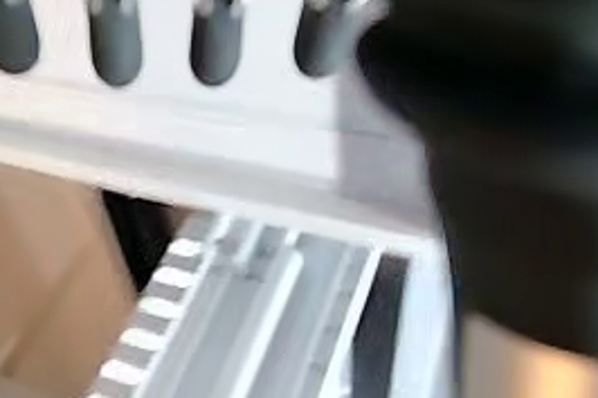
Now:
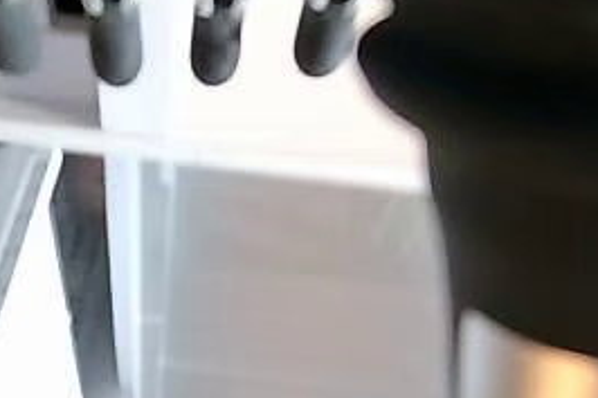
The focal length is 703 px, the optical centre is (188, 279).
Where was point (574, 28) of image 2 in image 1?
on the gripper
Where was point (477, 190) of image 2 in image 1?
on the gripper
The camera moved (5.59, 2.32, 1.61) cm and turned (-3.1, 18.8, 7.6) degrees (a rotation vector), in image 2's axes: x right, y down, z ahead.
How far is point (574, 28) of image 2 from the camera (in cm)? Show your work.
In image 1: it moves with the camera, so can't triangulate
Estimated depth: about 5.1 cm
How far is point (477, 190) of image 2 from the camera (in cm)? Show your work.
In image 1: it moves with the camera, so can't triangulate
Estimated depth: about 6.2 cm
